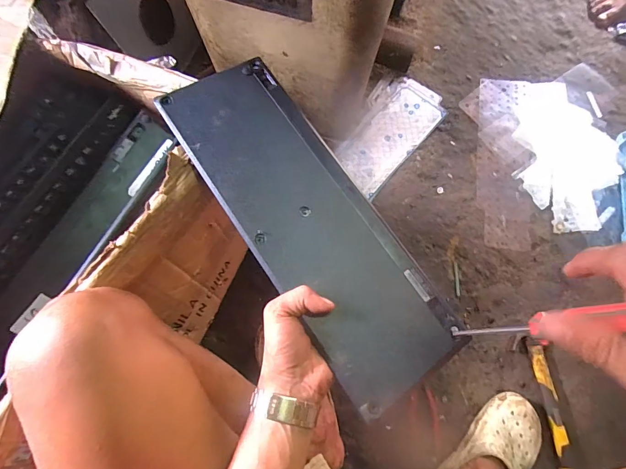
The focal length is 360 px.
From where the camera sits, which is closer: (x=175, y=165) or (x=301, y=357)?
(x=301, y=357)

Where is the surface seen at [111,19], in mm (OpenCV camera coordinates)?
(-378, -405, 681)

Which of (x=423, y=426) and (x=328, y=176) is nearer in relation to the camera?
(x=328, y=176)

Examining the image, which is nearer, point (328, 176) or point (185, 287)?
point (328, 176)

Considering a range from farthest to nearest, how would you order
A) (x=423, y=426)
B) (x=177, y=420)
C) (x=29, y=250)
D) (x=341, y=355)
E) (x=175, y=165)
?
1. (x=423, y=426)
2. (x=29, y=250)
3. (x=175, y=165)
4. (x=341, y=355)
5. (x=177, y=420)

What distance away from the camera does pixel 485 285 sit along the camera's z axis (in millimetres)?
748

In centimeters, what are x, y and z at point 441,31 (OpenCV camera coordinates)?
(33.3, -52.4, 93.7)

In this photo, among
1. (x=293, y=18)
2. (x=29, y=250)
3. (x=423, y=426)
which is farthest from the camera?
(x=423, y=426)

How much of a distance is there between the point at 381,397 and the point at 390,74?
2.546ft

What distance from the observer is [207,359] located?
38.8 cm

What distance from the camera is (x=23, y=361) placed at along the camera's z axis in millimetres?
272

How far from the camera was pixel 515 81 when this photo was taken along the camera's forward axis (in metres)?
0.880

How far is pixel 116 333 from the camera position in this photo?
0.297 meters

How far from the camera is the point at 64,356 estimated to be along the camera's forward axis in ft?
0.877

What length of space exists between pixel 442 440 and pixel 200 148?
0.635 m

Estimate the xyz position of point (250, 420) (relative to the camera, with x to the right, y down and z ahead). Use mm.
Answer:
(-56, 167, 327)

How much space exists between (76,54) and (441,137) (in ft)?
2.350

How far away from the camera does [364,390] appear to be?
0.342m

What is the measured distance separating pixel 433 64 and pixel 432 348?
2.577ft

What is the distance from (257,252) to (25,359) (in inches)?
7.99

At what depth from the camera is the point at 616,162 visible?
814 millimetres

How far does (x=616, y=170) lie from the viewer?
31.89 inches

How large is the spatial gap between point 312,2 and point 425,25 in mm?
583
